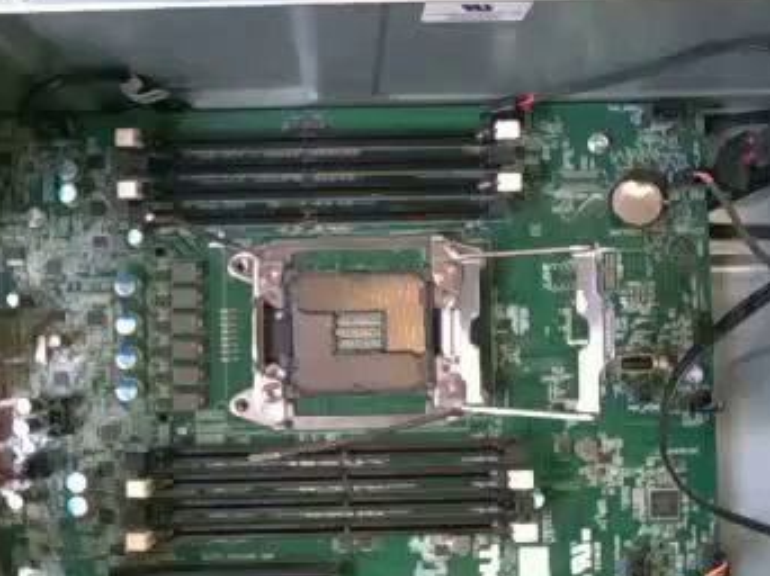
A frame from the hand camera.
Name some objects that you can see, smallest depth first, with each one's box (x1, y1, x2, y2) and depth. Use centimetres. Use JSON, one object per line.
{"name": "black cable", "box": [16, 68, 169, 117], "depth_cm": 33.8}
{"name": "black memory slot", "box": [158, 436, 520, 464], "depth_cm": 35.5}
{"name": "black memory slot", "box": [153, 479, 502, 511], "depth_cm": 35.5}
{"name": "black memory slot", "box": [158, 461, 495, 486], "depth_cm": 35.5}
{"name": "black memory slot", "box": [153, 162, 498, 191], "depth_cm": 35.8}
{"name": "black memory slot", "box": [149, 171, 495, 202], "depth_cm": 35.9}
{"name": "black memory slot", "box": [173, 130, 486, 155], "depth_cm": 35.9}
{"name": "black memory slot", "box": [149, 196, 504, 225], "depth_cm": 35.9}
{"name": "black memory slot", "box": [146, 144, 511, 176], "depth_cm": 35.9}

